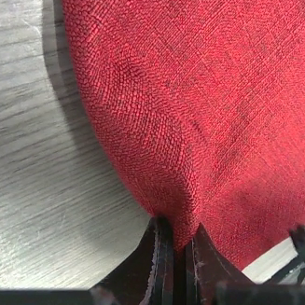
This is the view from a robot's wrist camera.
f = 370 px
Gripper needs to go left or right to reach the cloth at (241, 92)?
Should be right.
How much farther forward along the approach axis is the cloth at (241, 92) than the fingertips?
Still 4.4 centimetres.
